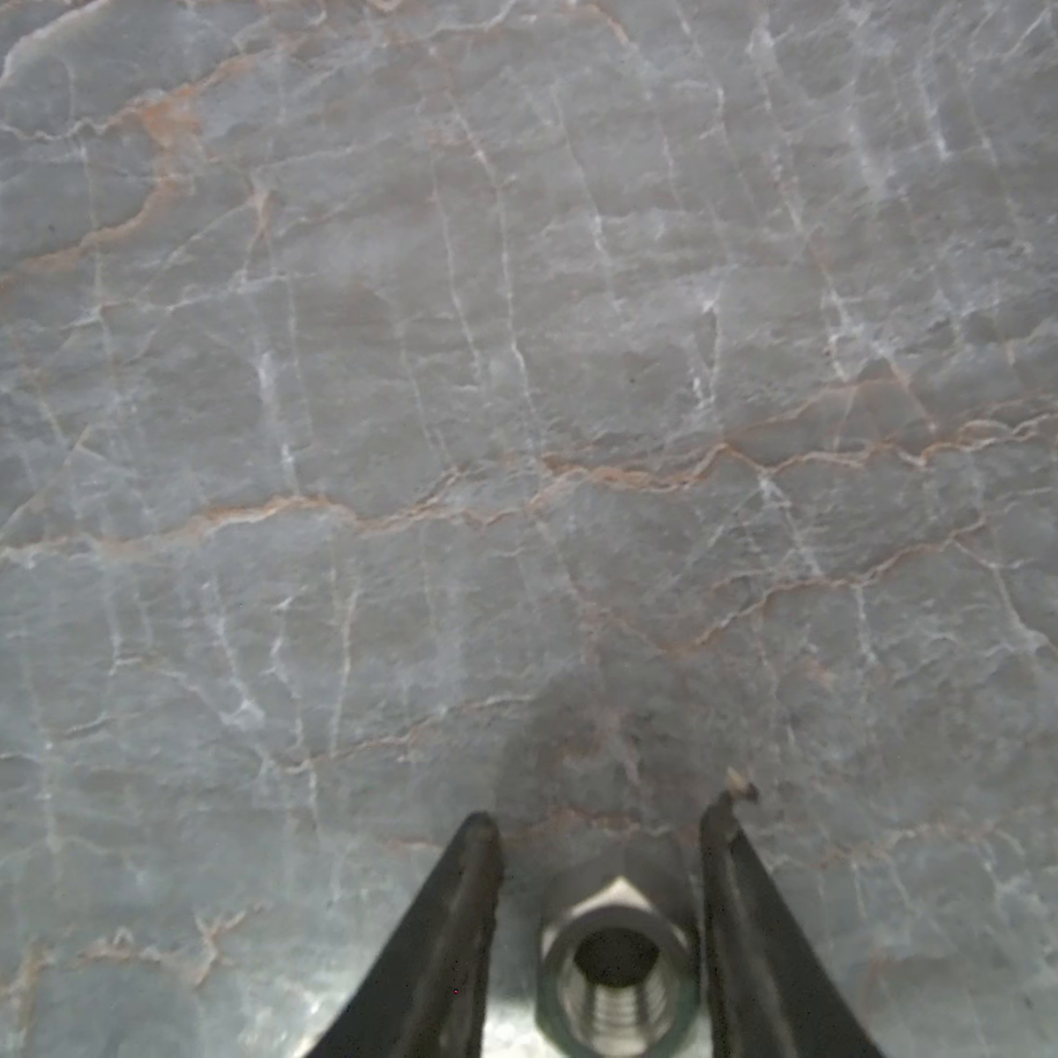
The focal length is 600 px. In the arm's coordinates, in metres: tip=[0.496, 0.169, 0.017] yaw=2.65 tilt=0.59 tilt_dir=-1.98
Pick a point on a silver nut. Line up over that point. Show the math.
Silver nut: pixel (617, 972)
Spot straight below the gripper: (590, 851)
Error right in the image ≈ 0.004 m
Error up in the image ≈ -0.017 m
Image right, in the arm's axes = (cos(yaw), sin(yaw)) = (cos(2.65), sin(2.65)) = (-0.882, 0.472)
Image up, in the arm's axes = (-sin(yaw), cos(yaw)) = (-0.472, -0.882)
Move = error right × image right + error up × image up = 0.004 × (-0.882, 0.472) + (-0.017) × (-0.472, -0.882) = (0.004, 0.017) m
Target = tip + move = (0.496, 0.169) + (0.004, 0.017) = (0.500, 0.186) m
Distance to move = √(0.004² + 0.017²) = 0.017 m
Already lined up (within 0.02 m)? 0.017 < 0.02, so yes
